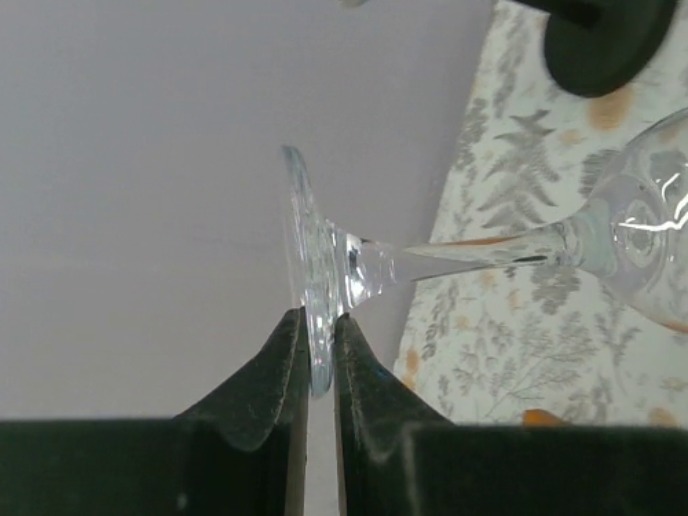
What's the distance to pixel x=263, y=103 from the camera position?

Approximately 52.8cm.

Which of pixel x=480, y=156 and pixel x=666, y=222 is at the front, depth-wise?

Pixel x=666, y=222.

Say the depth of pixel x=471, y=39.

Approximately 58.5cm.

Range to pixel x=274, y=51?

Approximately 51.5cm.

